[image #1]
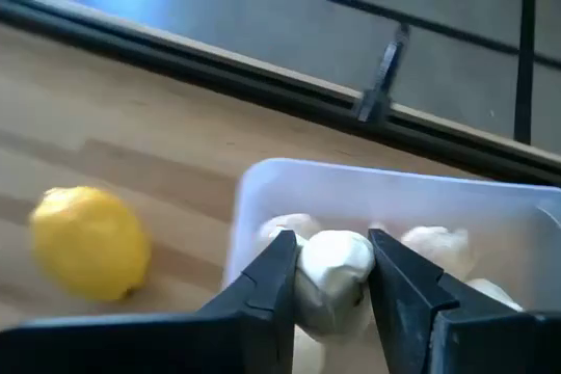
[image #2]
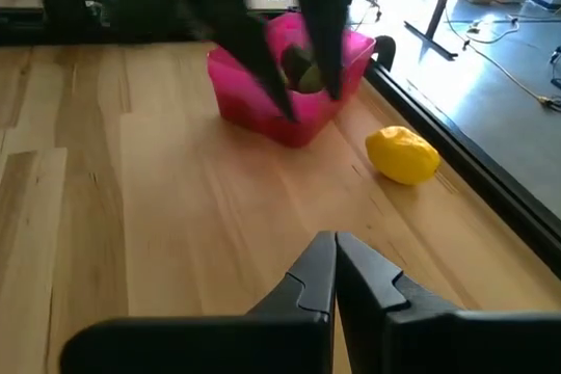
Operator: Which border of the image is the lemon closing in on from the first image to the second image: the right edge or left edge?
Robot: right edge
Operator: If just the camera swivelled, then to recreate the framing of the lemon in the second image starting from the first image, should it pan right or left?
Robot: left
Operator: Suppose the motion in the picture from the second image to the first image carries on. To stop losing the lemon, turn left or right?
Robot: left
